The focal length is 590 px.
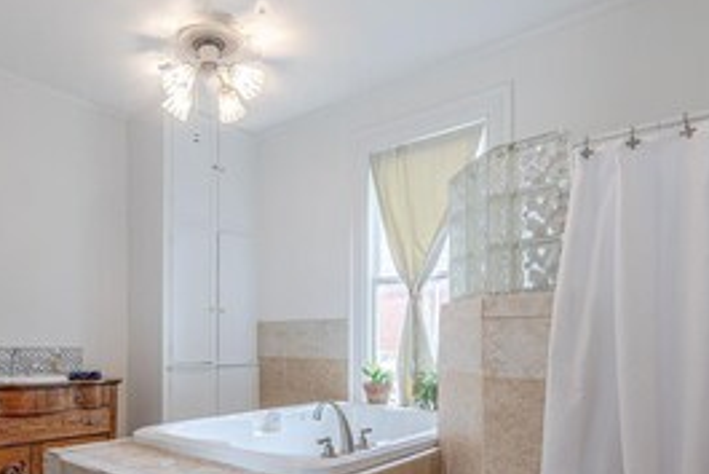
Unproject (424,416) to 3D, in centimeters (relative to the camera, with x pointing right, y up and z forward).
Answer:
(33, -96, 312)

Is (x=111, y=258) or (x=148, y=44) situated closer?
(x=148, y=44)

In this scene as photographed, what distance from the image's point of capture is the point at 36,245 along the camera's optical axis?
3443 mm

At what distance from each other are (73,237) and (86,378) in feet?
3.41

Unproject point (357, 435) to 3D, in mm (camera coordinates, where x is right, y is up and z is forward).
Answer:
(-18, -1128, 3256)

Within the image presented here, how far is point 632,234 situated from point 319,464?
1.17m

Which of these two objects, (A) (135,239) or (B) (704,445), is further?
(A) (135,239)

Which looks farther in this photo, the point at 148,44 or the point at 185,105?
the point at 148,44

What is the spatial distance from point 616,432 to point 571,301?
16.5 inches

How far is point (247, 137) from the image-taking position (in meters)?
4.50

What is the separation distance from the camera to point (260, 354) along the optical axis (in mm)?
4251

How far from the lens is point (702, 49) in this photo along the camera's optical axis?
9.84 ft

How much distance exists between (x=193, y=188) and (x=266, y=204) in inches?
23.6

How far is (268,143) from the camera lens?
4482mm

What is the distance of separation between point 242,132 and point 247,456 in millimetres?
2958

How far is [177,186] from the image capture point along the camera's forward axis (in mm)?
3924

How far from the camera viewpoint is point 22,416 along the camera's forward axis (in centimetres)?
276

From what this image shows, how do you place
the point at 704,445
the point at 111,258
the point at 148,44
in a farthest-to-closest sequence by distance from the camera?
the point at 111,258, the point at 148,44, the point at 704,445

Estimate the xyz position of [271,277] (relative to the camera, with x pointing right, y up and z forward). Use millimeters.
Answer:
(-657, -318, 4303)

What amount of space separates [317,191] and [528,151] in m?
2.06

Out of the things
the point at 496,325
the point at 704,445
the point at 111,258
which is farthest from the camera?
the point at 111,258

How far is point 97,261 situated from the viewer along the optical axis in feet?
12.5

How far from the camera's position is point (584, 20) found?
3.29 metres
